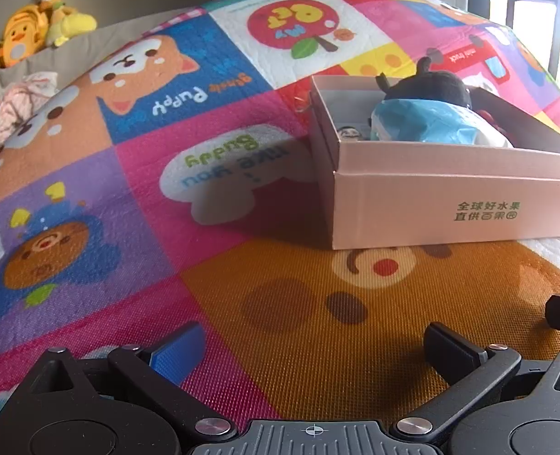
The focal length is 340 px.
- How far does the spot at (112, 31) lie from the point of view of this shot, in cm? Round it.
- around 93 cm
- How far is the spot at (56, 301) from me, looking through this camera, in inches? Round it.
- around 7 in
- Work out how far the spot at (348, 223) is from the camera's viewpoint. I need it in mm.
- around 189 mm
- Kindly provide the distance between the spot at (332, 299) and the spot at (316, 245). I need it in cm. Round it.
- around 5 cm
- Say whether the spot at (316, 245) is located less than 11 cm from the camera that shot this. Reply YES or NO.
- NO
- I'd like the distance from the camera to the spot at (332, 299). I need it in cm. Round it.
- around 17 cm
